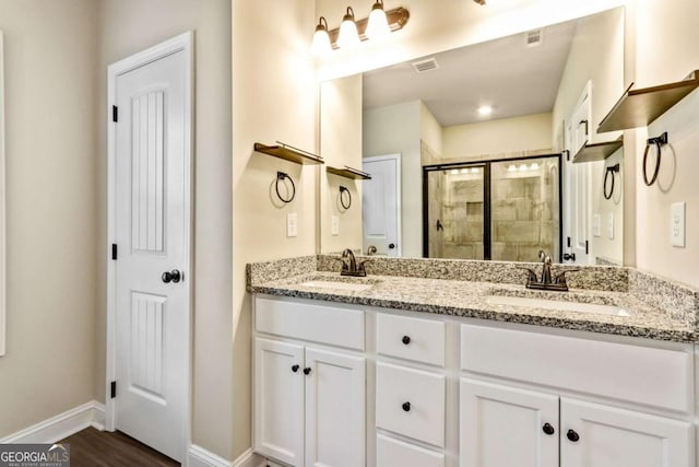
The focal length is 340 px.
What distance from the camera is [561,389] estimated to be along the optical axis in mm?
1021

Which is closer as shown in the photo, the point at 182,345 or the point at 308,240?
the point at 182,345

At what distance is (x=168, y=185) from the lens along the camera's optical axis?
5.60ft

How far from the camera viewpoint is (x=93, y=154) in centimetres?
204

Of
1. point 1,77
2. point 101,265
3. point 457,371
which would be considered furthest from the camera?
point 101,265

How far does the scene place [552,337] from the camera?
3.39 feet

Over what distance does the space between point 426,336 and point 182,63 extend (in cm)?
168

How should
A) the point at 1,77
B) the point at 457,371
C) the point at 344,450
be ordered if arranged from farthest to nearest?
1. the point at 1,77
2. the point at 344,450
3. the point at 457,371

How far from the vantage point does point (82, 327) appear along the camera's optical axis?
200 cm

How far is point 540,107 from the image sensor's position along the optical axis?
160 cm

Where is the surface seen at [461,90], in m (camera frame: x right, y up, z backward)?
(0.59, 0.76, -1.78)

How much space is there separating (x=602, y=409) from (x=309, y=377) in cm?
103

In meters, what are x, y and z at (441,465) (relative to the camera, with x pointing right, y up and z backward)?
(0.33, -0.82, -1.20)

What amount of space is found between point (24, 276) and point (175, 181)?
0.95 metres

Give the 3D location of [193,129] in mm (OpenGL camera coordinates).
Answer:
(-748, 499, -1614)

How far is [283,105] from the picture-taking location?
1.81 m

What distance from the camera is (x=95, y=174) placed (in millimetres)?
2047

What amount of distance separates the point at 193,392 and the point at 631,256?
80.2 inches

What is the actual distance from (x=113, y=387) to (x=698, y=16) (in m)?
2.94

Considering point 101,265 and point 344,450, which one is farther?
point 101,265

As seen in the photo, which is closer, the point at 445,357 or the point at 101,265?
the point at 445,357

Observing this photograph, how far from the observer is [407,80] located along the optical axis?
6.23 feet

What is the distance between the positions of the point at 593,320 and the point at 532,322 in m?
0.16
